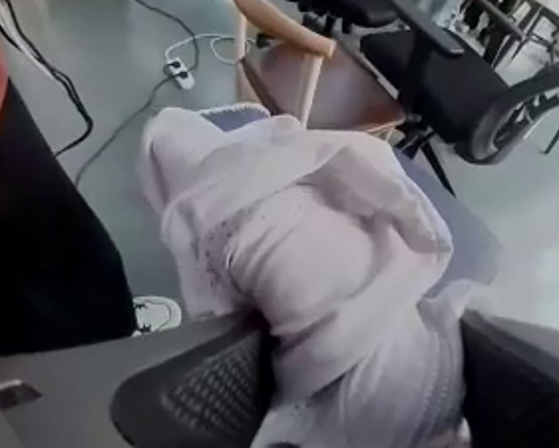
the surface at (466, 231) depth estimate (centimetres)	54
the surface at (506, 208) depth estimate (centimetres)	128
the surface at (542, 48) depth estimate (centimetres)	226
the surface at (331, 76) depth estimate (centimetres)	88
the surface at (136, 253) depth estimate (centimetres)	109
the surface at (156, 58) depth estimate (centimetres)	151
